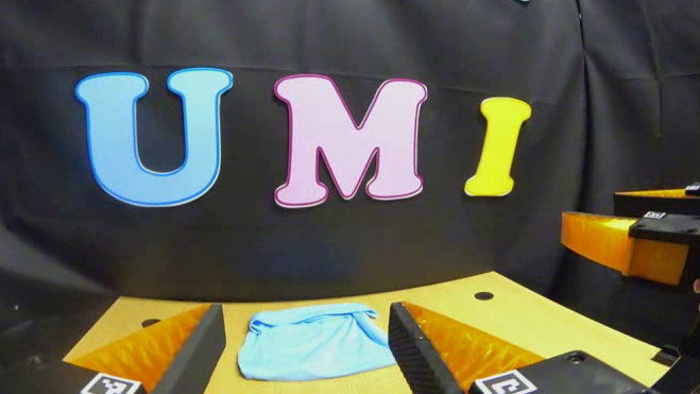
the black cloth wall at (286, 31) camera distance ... 62.2 centimeters.
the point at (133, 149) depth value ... 57.5 centimeters.
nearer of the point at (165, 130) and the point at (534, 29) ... The point at (165, 130).
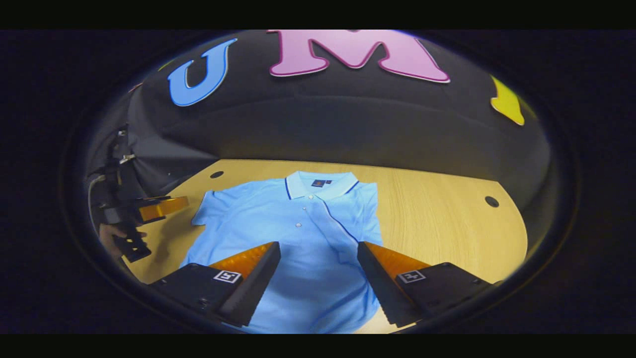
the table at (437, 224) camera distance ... 22.8 centimeters.
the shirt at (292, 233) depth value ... 25.6 centimeters.
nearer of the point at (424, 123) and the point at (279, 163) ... The point at (424, 123).
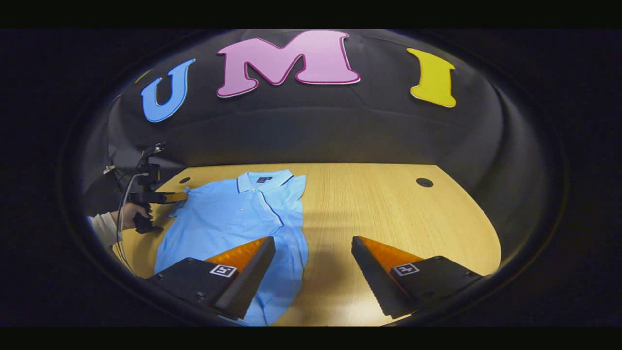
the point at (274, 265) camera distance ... 19.8 centimeters.
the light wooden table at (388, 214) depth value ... 27.9 centimeters.
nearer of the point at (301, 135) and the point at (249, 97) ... The point at (249, 97).
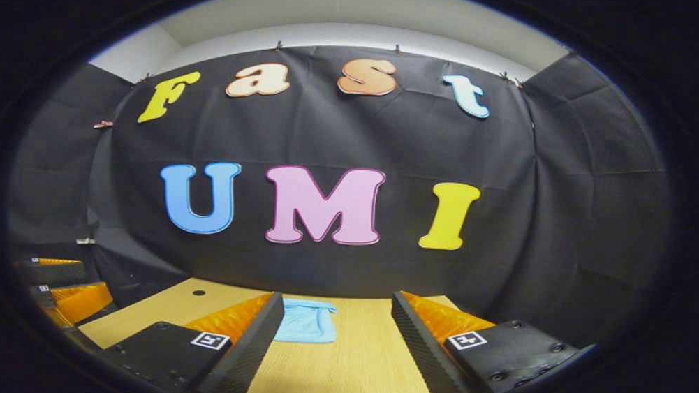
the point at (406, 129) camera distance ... 59.1 centimeters.
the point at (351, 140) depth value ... 58.7 centimeters.
